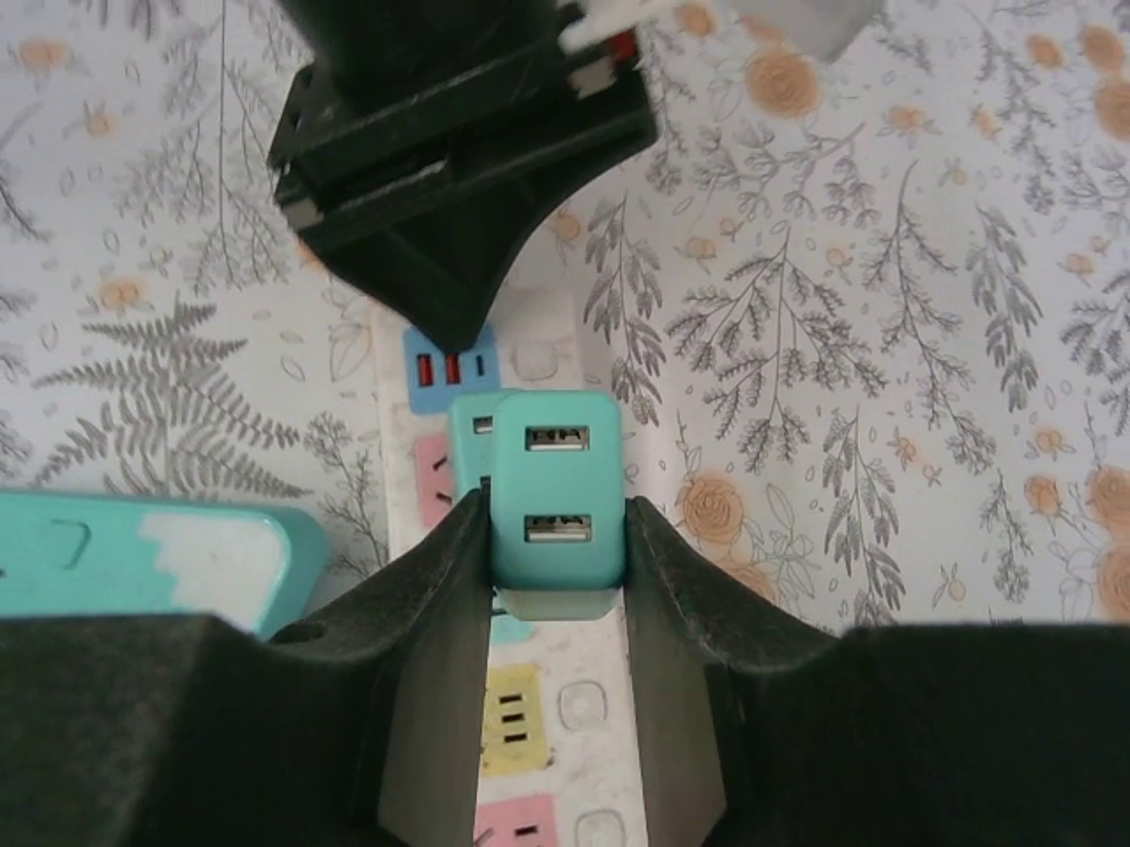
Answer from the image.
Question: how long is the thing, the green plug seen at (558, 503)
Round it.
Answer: 2 inches

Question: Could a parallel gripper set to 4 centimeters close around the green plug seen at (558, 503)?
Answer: yes

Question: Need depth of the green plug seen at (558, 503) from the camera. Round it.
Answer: 5 inches

